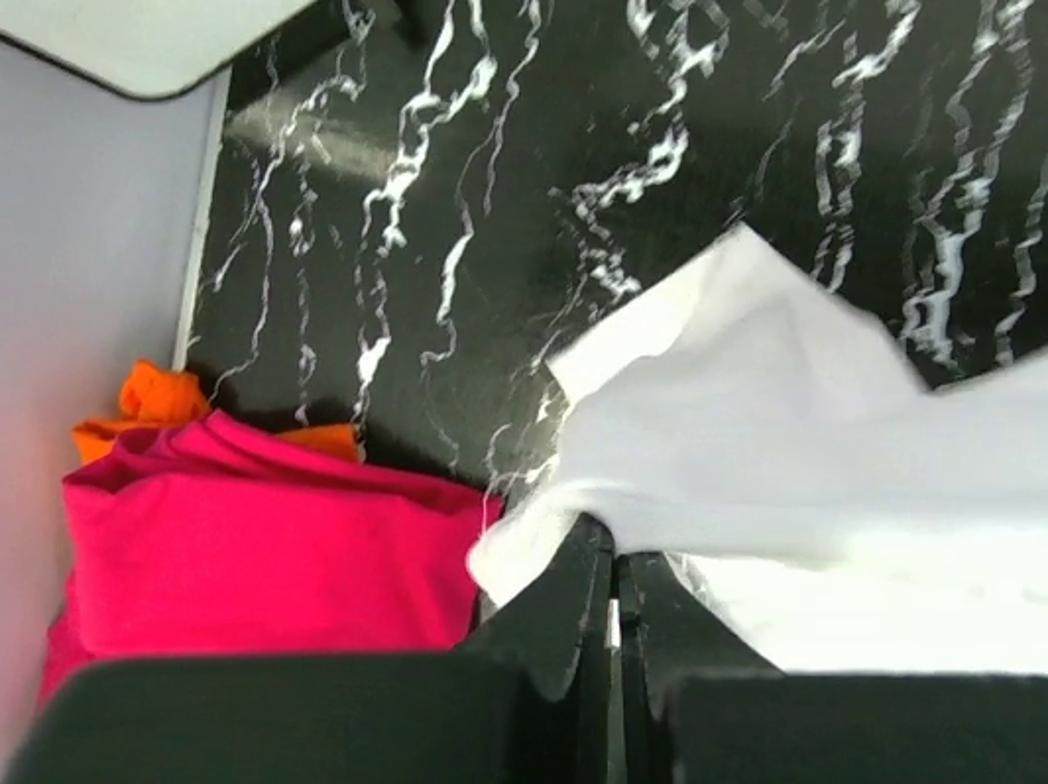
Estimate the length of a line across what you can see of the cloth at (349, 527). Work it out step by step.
Physical span ≈ 20.1 cm
Endpoints: (76, 563), (499, 508)
Apparent span = √((499 − 76)² + (563 − 508)²) = 427 px
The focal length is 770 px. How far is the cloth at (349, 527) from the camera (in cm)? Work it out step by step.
Distance from the camera = focal length × physical span / apparent span = 770 × 20.1 / 427 = 36.2 cm
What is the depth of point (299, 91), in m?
0.413
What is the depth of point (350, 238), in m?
0.419
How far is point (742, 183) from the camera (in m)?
0.389
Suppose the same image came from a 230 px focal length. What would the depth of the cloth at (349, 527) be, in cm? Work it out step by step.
Distance from the camera = focal length × physical span / apparent span = 230 × 20.1 / 427 = 10.8 cm
